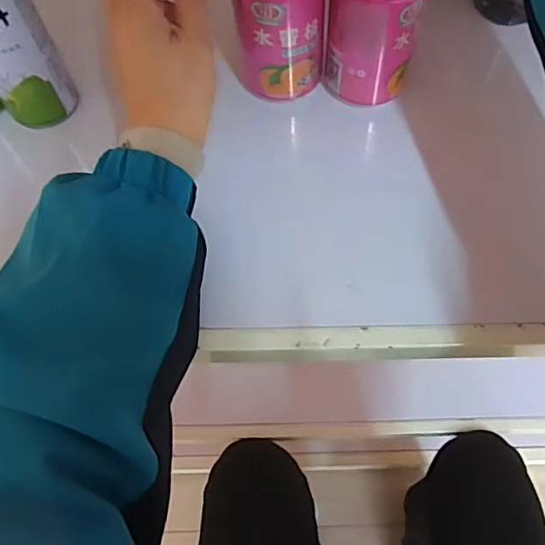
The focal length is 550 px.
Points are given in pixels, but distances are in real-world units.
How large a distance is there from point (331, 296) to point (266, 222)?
2.69 inches

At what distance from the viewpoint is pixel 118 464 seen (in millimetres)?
290

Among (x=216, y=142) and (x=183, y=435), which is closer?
(x=216, y=142)

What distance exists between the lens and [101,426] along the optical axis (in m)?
0.285

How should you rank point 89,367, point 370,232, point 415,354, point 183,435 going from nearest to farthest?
point 89,367 < point 415,354 < point 370,232 < point 183,435

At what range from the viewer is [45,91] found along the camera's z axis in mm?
403

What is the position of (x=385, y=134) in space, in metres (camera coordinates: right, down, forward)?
(0.088, -0.106, 0.410)

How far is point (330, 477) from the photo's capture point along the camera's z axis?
1022 mm

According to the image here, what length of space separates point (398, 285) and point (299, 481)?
402 mm

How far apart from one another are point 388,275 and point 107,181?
18.4cm

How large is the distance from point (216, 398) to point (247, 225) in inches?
16.50

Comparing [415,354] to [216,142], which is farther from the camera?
[216,142]

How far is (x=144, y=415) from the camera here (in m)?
0.307

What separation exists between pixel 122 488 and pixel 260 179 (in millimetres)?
212

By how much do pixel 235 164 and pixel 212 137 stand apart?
2.7cm

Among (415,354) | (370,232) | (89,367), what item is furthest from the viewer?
(370,232)

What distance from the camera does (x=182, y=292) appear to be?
31.9 centimetres

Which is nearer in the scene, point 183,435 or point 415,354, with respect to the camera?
point 415,354

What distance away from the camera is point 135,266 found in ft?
0.974

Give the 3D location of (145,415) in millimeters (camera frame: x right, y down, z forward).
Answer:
(-67, 78, 307)

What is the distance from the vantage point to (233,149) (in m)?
0.393

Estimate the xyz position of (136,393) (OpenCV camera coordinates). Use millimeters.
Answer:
(-71, 65, 301)

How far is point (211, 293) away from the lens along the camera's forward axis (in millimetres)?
350
